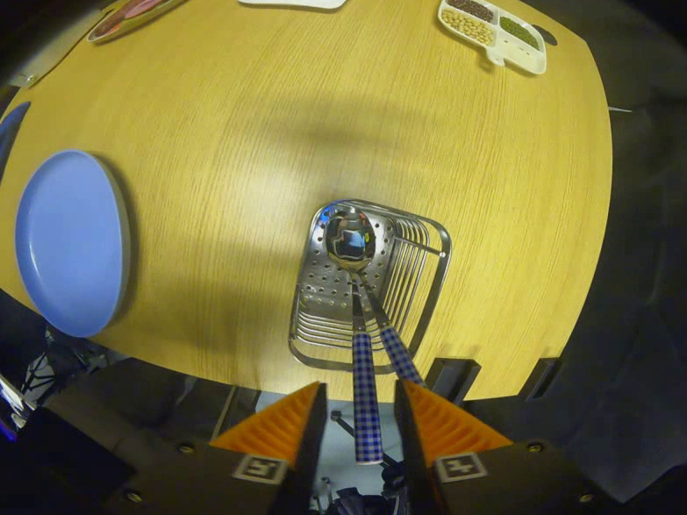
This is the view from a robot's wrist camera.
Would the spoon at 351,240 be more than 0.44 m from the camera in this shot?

no

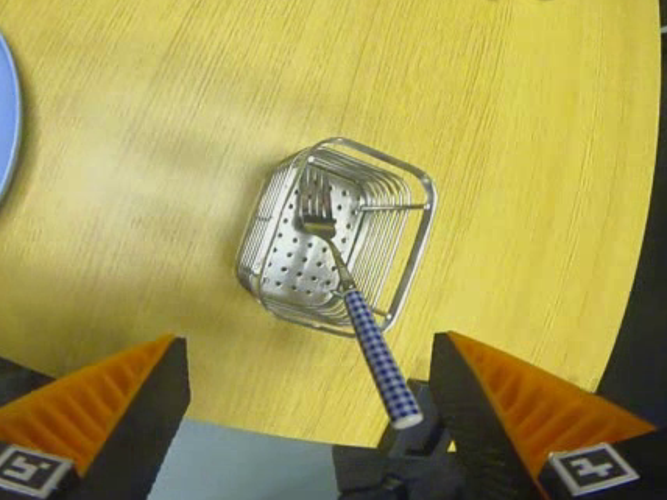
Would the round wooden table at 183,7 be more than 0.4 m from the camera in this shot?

no

